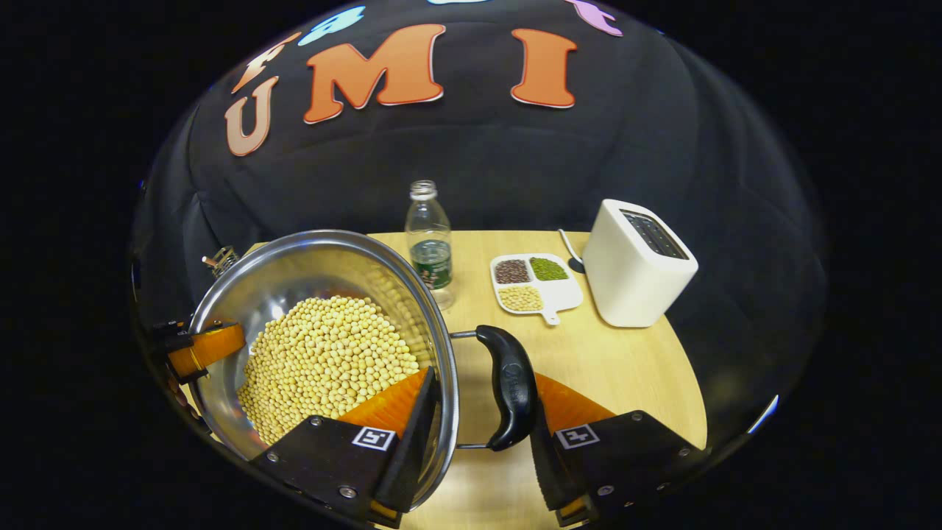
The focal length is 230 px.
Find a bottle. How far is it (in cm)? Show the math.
Pixel: (427, 219)
Endpoints: (407, 245), (449, 244)
Apparent size = √((449 − 407)² + (245 − 244)²) = 42 px
True size ≈ 5.3 cm
Distance = focal length × true size / apparent size = 230 × 5.3 / 42 = 29.0 cm
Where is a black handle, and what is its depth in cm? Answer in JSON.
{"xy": [511, 374], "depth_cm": 10.9}
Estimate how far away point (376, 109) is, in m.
0.365
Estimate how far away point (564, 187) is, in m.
0.544
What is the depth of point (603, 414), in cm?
7.0
